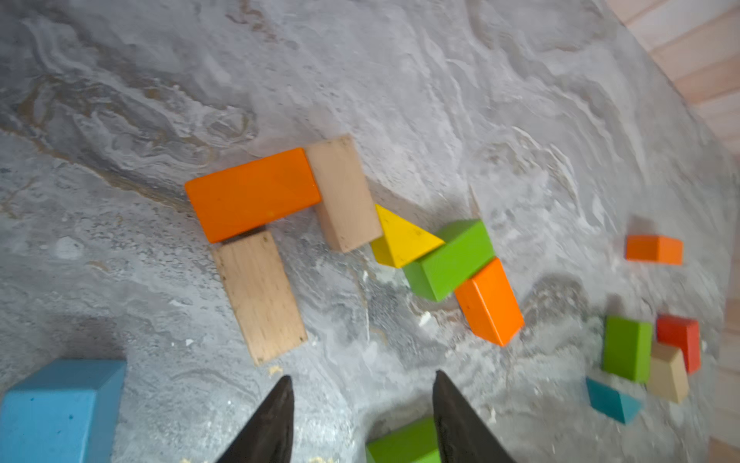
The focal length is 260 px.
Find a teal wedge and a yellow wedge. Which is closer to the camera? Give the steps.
Teal wedge: at (613, 401), depth ≈ 26.3 cm
Yellow wedge: at (401, 237), depth ≈ 16.1 cm
Comparison: 16.1 < 26.3
Closer to the camera: yellow wedge
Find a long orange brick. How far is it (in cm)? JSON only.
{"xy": [253, 193], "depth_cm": 12.9}
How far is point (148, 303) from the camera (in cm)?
13.6
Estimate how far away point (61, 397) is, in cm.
10.6
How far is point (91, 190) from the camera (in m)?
0.13
